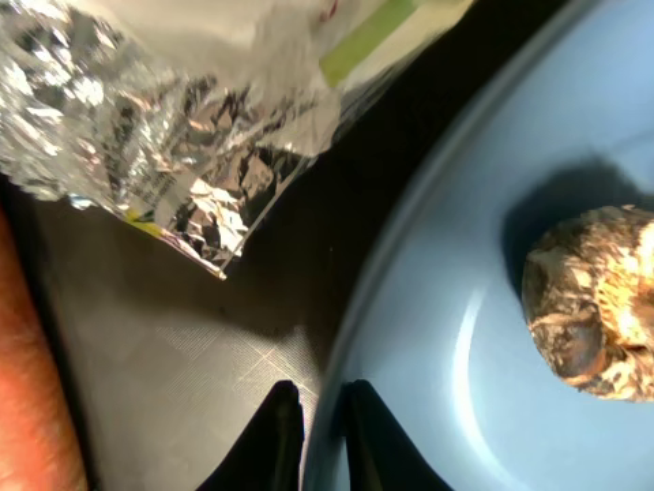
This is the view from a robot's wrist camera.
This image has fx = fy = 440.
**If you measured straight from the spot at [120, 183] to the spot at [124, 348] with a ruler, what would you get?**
Around 0.044 metres, point to point.

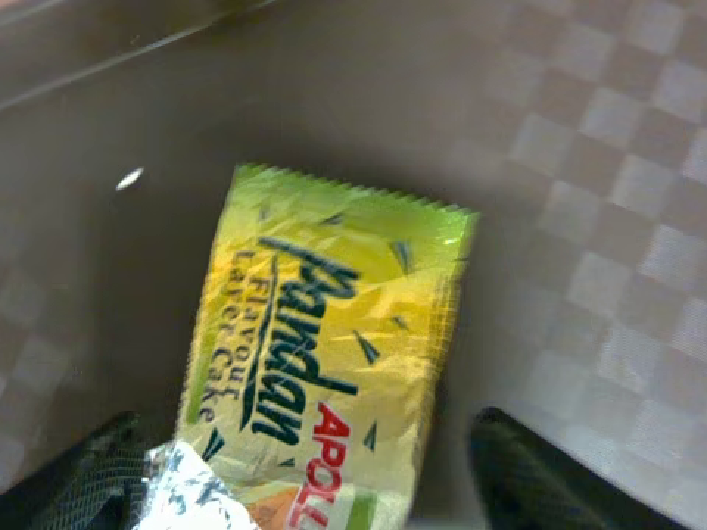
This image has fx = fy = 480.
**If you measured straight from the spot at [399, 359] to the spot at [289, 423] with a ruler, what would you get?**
Around 0.025 metres, point to point.

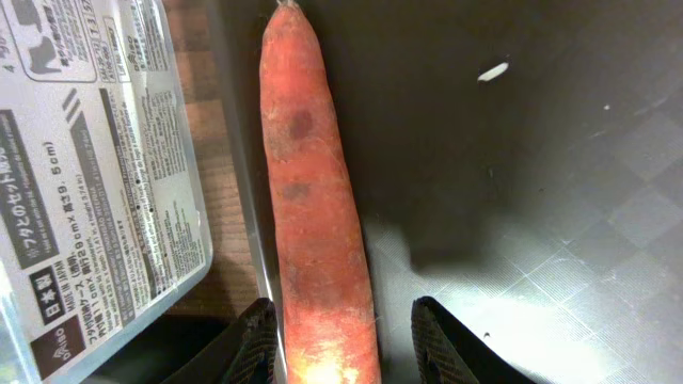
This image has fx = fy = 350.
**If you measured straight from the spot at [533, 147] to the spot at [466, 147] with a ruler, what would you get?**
Around 0.016 metres, point to point.

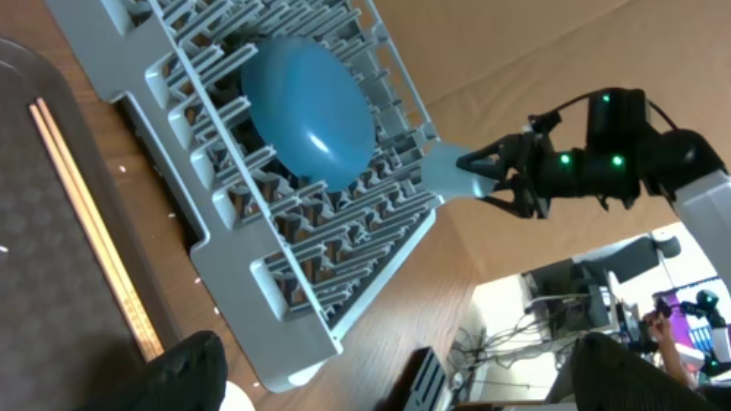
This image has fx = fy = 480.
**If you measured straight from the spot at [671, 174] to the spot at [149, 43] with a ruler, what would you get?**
Around 0.498 metres, point to point.

